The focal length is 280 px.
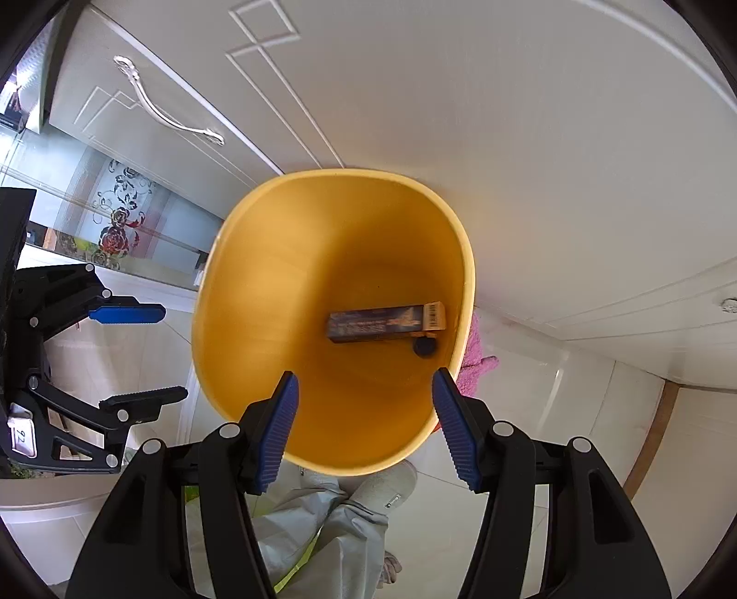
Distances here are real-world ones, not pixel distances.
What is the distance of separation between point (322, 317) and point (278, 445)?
0.313 meters

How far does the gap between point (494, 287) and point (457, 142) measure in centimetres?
28.2

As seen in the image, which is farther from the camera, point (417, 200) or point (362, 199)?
point (362, 199)

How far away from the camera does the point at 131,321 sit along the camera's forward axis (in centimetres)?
14.5

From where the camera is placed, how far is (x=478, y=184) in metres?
0.151

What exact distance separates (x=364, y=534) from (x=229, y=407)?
58.1cm

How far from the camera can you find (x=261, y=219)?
0.243 meters

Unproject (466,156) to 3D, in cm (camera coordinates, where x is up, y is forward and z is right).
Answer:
(7.7, 12.9, 5.2)

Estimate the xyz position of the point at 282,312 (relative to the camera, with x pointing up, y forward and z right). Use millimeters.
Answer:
(-11, 323, -101)

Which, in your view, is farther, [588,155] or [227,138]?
[227,138]

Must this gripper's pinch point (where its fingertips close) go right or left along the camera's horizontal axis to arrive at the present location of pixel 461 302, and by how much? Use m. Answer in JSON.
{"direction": "right", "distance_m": 0.054}

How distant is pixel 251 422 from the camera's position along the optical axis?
83 mm

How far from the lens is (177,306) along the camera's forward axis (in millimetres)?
686

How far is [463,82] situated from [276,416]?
14.0 centimetres

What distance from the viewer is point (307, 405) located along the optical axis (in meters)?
0.273

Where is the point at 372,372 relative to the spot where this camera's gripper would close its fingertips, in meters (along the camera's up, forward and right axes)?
(-0.059, 0.254, 0.006)

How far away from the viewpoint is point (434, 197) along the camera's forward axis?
16.7 cm

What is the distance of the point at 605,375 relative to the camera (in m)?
0.488

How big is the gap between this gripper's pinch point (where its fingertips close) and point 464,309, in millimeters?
66

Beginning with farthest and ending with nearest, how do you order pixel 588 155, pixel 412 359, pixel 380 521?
1. pixel 380 521
2. pixel 412 359
3. pixel 588 155

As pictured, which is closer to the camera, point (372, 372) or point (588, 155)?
point (588, 155)

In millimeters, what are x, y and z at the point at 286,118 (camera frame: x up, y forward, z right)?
(119, 150, -53)

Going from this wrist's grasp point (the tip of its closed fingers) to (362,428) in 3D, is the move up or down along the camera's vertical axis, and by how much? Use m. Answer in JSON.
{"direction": "down", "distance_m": 0.077}

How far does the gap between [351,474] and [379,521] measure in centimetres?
58.1

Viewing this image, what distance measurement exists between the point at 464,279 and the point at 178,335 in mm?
1038

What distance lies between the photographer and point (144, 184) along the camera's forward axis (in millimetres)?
481

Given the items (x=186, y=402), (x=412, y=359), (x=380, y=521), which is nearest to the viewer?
(x=412, y=359)
